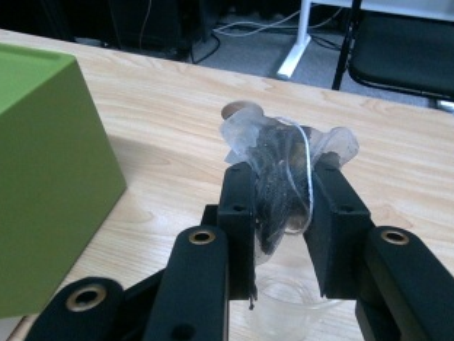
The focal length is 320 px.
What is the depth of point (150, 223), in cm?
26.8
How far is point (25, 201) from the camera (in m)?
0.186
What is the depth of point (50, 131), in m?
0.193
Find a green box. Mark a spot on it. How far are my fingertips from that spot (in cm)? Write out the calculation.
Where the fingertips would meet: pixel (273, 193), depth ≈ 11.2 cm
Green box: pixel (34, 185), depth ≈ 19.0 cm
Ahead = object depth - fingertip depth = 19.0 - 11.2 = 7.8 cm
Right of the fingertips ≈ -13.8 cm
Down from the fingertips ≈ 0.0 cm
Straight-line distance = sqrt(ahead^2 + right^2 + down^2) = sqrt(7.8^2 + (-13.8)^2 + 0.0^2) = 15.9 cm
